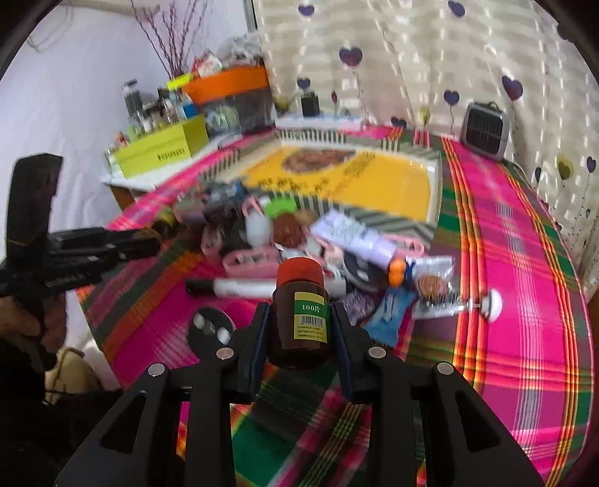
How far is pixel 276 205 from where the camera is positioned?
0.230m

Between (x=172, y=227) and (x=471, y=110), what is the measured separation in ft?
2.122

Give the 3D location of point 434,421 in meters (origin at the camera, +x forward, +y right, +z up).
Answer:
(0.048, 0.043, -0.053)

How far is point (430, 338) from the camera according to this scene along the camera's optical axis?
5.41 inches

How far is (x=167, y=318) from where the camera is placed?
176 millimetres

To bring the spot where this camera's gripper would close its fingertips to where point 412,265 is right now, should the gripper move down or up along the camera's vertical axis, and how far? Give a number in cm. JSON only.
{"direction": "up", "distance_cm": 2.5}

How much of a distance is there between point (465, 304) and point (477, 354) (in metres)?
0.041

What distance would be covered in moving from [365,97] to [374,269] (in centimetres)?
58.2

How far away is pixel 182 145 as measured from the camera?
0.501 m

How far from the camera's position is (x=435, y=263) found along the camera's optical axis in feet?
0.549

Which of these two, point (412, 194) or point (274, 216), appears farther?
point (412, 194)

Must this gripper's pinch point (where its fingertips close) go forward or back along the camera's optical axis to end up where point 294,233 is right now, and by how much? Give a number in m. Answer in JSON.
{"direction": "forward", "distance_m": 0.056}

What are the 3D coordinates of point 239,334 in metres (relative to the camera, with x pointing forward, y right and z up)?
(0.090, -0.025, -0.035)

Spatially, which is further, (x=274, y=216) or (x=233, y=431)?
(x=274, y=216)

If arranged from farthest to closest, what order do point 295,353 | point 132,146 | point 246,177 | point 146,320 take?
1. point 132,146
2. point 246,177
3. point 146,320
4. point 295,353

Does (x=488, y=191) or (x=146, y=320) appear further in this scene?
(x=488, y=191)

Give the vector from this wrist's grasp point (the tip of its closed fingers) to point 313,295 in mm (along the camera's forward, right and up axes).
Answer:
(-21, 6, 15)

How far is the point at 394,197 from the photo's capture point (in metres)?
0.265

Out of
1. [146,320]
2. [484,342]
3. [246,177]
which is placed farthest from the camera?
[246,177]

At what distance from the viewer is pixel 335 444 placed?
0.318 feet

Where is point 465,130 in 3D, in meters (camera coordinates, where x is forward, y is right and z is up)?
(0.392, 0.407, 0.292)

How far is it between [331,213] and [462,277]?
0.447ft

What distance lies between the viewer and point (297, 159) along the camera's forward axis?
0.381 metres

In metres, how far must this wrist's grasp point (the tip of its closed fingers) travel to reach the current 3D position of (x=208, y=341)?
0.070

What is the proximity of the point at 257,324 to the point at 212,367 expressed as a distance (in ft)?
0.102

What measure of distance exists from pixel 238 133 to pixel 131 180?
0.363m

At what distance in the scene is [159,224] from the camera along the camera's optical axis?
0.257m
